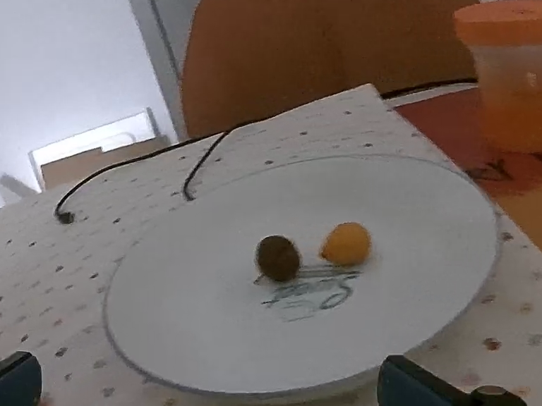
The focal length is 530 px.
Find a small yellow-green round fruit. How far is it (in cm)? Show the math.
Location: (350, 241)
Opposite edges: (336, 264), (360, 225)
Apparent size = sqrt((360 - 336)**2 + (264 - 225)**2) = 46 px
True size ~ 2.6 cm
Depth = focal length * true size / apparent size = 530 * 2.6 / 46 = 30.0 cm
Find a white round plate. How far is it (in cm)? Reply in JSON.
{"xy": [189, 314], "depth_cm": 28.5}
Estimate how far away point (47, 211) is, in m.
0.54
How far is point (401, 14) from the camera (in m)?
0.68
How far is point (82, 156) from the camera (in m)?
1.76
